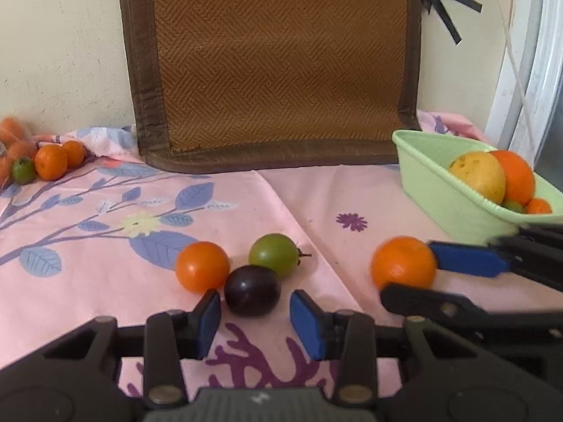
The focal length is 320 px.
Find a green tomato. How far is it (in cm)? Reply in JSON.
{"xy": [277, 252], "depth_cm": 17.6}
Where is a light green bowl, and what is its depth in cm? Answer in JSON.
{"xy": [469, 217], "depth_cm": 20.7}
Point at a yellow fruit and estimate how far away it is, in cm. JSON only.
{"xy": [479, 168], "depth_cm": 22.7}
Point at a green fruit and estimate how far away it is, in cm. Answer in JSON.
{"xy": [23, 168], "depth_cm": 26.0}
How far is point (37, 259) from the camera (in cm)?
18.0
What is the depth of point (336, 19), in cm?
32.8
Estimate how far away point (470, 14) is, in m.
0.370
